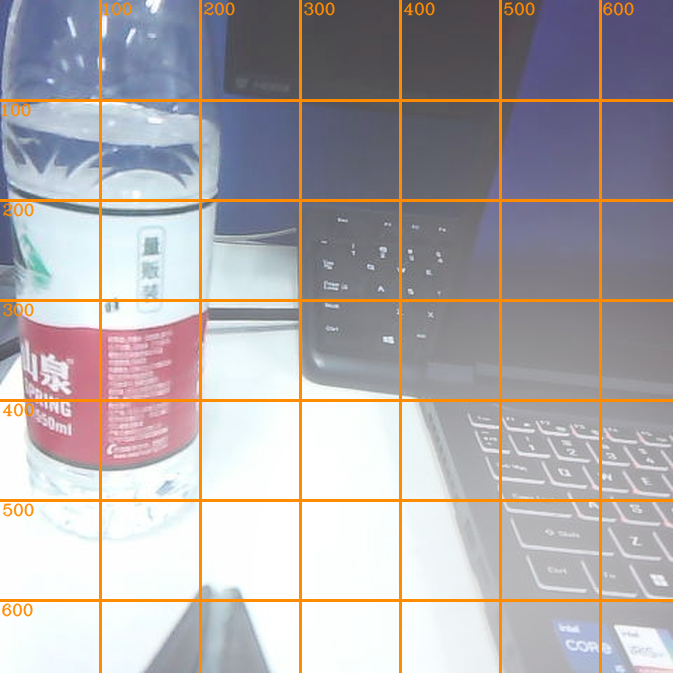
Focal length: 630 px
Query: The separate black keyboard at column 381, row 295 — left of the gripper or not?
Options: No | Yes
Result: No
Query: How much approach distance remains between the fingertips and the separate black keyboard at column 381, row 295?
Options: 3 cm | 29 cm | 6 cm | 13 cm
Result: 29 cm
